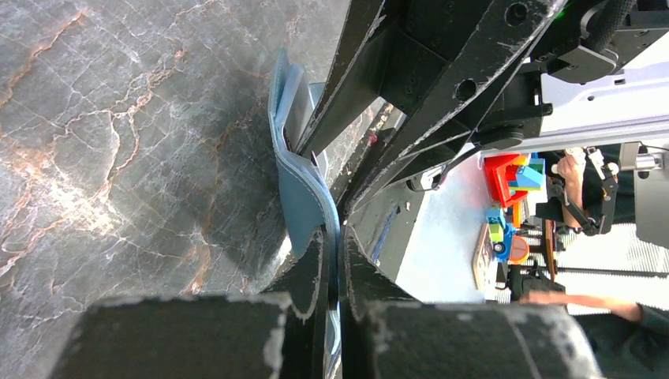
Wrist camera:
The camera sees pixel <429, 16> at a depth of 0.166 m.
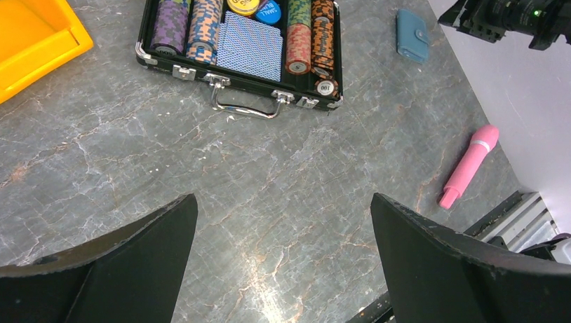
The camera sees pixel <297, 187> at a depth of 0.447 m.
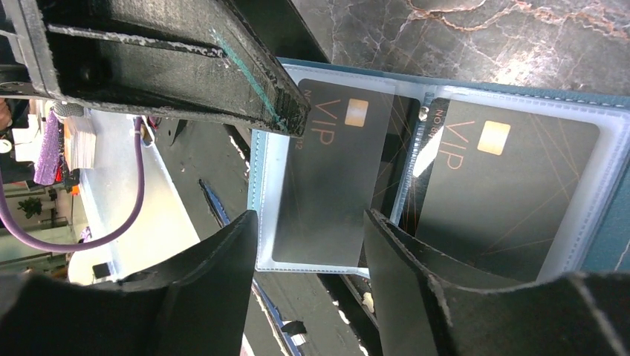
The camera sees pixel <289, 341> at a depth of 0.225 m.
